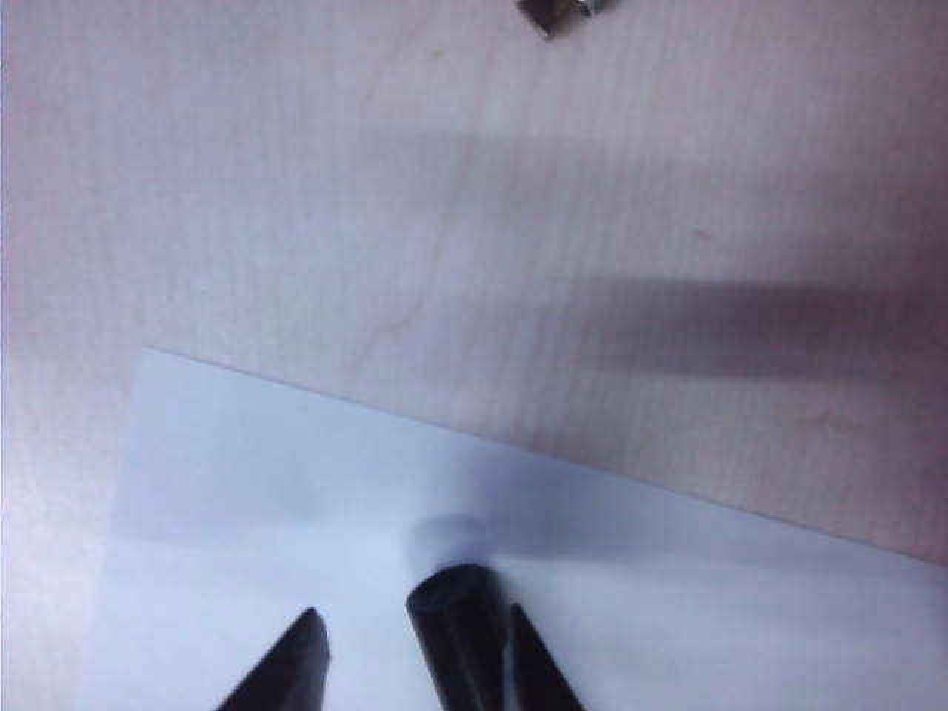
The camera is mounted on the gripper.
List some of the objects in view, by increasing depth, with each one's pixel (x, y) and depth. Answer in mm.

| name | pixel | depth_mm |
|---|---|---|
| black cylinder | [456, 613] | 113 |
| white paper sheet | [245, 504] | 124 |

